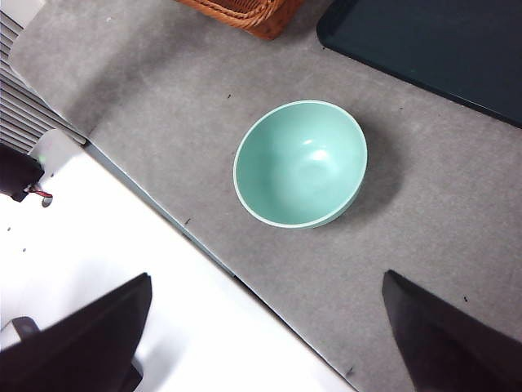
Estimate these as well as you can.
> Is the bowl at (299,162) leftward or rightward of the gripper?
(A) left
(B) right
B
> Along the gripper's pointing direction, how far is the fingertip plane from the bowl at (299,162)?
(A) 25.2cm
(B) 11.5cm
A
